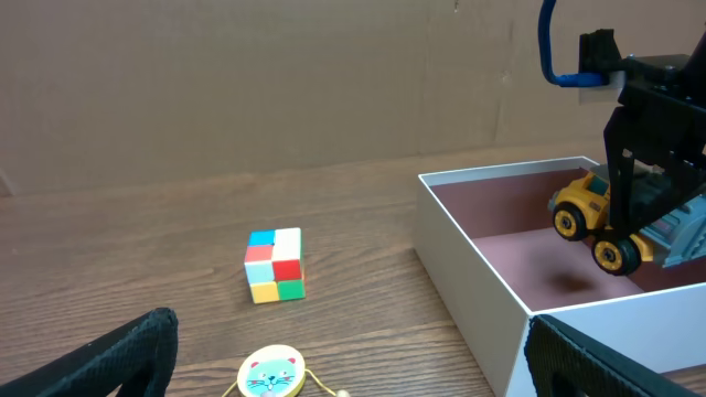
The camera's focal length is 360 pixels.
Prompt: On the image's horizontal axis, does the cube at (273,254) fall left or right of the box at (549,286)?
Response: left

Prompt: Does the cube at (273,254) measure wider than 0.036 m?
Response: yep

